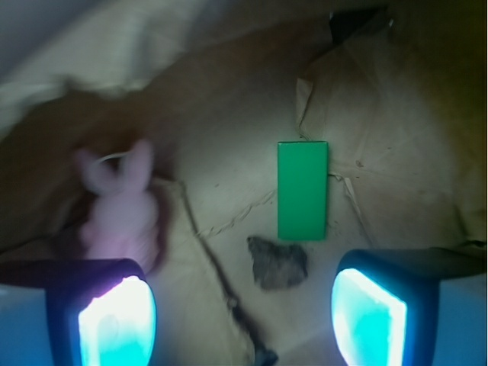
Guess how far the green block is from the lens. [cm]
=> 15.2 centimeters
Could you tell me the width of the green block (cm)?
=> 3.0 centimeters
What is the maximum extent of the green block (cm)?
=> 6.1 centimeters
